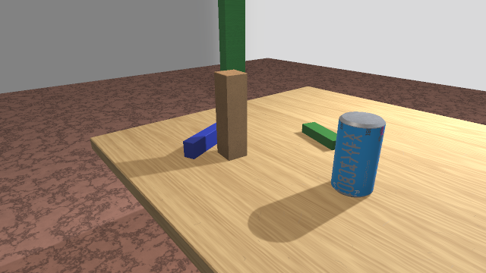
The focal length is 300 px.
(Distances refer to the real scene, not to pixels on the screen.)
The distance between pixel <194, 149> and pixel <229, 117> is 0.10 m.
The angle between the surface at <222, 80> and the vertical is 0°.
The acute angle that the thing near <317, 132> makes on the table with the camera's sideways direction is 67°.
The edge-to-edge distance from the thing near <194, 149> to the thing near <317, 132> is 0.18 m.
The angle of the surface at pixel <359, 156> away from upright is 0°.
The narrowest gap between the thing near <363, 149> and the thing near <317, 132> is 0.11 m.
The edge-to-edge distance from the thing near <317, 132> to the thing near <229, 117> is 0.17 m.
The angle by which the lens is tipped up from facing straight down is 67°.
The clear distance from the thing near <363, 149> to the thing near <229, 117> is 0.17 m.
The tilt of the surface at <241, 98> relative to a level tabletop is 90°.
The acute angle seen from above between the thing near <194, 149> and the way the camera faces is 28°.
